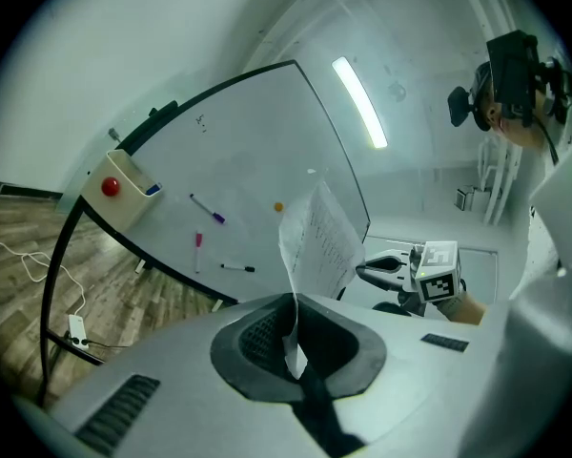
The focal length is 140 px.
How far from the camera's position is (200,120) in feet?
0.996

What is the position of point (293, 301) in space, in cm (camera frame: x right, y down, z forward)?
(0.5, 5.2, 9.6)

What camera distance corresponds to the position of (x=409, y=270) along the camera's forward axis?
0.706 feet

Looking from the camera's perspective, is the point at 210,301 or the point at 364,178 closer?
the point at 210,301

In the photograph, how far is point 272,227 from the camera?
0.507m

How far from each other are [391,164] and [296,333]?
2.900 metres

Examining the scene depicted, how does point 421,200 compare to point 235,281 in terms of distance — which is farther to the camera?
point 421,200

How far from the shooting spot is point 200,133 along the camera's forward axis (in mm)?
313

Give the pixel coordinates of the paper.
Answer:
[321,238]

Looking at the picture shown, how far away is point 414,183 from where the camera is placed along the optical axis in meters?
1.892

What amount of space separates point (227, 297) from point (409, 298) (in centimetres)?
48.8

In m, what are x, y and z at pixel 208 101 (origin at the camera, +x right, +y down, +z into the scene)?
(-0.224, -0.360, 0.299)

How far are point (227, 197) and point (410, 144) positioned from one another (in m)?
2.622

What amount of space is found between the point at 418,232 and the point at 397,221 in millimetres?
457

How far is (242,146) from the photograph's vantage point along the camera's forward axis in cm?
39.7

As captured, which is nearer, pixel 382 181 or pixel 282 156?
pixel 282 156

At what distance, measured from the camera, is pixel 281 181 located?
0.510 metres

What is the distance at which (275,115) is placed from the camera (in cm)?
44.9
